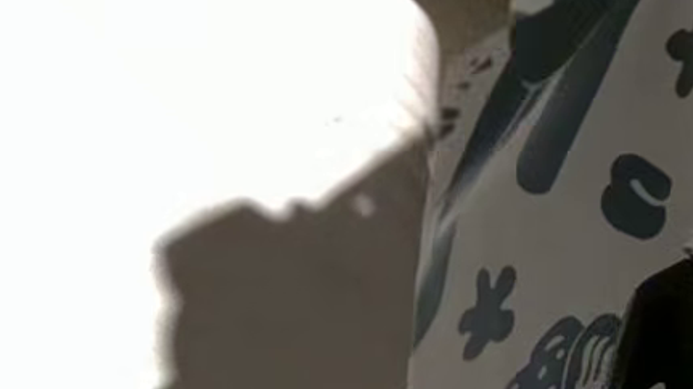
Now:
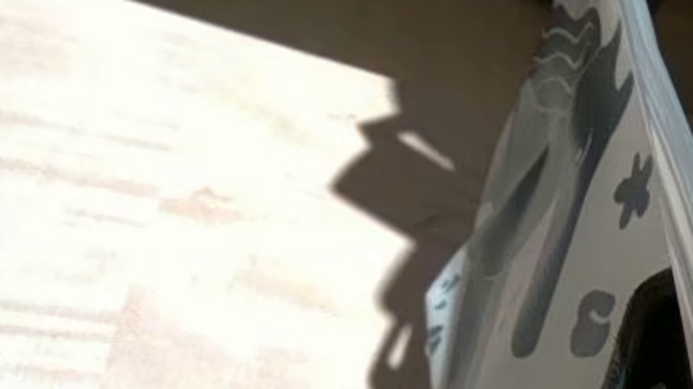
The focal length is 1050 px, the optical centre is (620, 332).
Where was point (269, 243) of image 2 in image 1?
[135, 139]
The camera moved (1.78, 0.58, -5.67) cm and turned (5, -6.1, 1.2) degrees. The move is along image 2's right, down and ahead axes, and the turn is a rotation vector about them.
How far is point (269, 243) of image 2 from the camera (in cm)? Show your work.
In image 1: (135, 139)
Lens distortion: small
Without the rotation = (135, 139) rotated by (-5, 6.1, -1.2) degrees = (267, 247)
Disparity in y = 247 - 243 = 4 px, too small to triangulate
Estimated depth ≈ 35.5 cm
